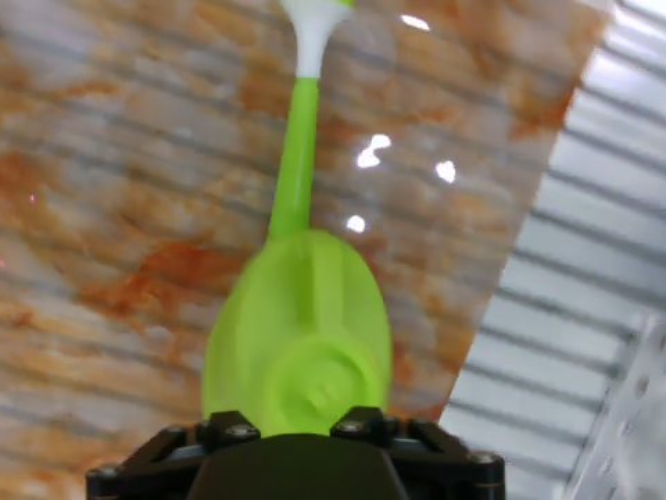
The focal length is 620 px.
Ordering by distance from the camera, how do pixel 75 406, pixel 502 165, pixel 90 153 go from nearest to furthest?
pixel 90 153 < pixel 75 406 < pixel 502 165

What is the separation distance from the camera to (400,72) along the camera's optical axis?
568 mm

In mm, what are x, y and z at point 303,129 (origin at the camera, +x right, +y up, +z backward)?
(-22, 90, -471)

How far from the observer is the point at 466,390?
63.8 centimetres

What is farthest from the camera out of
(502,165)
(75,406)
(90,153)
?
(502,165)

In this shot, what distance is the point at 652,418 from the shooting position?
659 millimetres

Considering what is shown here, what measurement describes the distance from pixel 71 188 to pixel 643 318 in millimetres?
572

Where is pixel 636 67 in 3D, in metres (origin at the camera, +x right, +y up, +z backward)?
(0.285, 0.172, -0.612)

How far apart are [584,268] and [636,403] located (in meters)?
0.15

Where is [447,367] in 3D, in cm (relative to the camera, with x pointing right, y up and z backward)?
(11.4, -11.7, -63.0)

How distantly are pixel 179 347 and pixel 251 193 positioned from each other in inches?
6.20

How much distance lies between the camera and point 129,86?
52.6cm

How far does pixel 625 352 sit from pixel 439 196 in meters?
0.26

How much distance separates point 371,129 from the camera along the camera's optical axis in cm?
57.2

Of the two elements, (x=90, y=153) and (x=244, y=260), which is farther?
(x=244, y=260)

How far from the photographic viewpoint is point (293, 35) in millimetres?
544

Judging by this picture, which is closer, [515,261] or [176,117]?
[176,117]

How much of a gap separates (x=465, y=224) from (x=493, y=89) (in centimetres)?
12.5

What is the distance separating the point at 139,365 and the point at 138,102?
23.6 centimetres

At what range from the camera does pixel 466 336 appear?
2.060 feet

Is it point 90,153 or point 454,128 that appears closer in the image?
point 90,153

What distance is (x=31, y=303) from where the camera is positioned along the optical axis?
54.0 cm

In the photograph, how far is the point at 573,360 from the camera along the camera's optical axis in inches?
25.85
